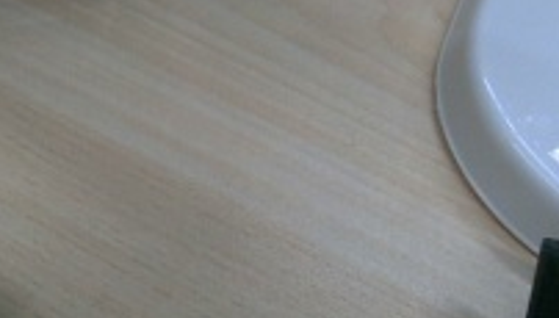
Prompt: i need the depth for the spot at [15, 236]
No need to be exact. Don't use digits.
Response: ten centimetres

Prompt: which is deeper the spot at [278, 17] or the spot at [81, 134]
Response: the spot at [278, 17]

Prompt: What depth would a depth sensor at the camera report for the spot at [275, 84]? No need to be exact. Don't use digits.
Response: thirteen centimetres

